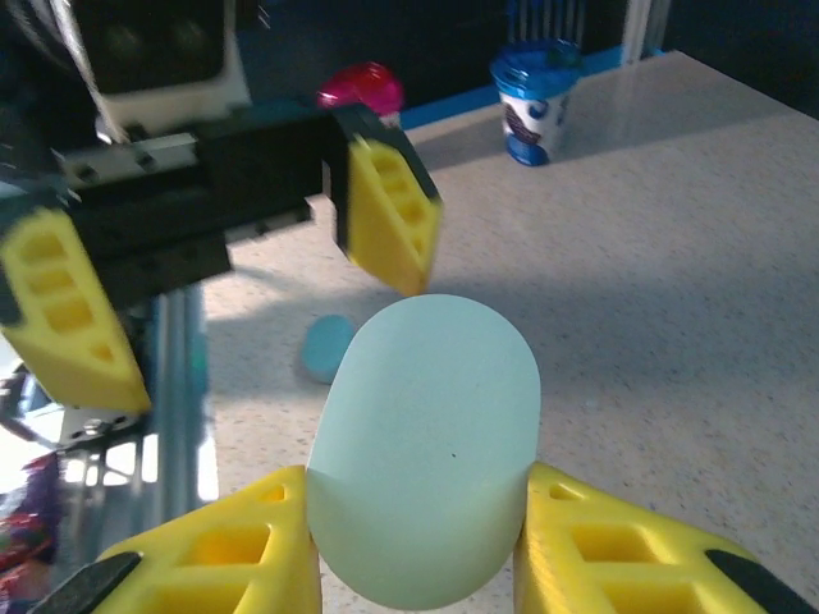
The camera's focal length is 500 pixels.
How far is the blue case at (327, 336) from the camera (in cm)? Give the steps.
Real size ~ 5.8 cm
Edge pixels: (309, 376), (338, 314)
Size in the image = sqrt((338 - 309)**2 + (376 - 314)**2) = 68 px
Depth = focal length * real size / size in the image = 500 * 5.8 / 68 = 42.6 cm
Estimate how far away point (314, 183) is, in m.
0.220
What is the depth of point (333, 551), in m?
0.083
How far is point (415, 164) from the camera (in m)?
0.196
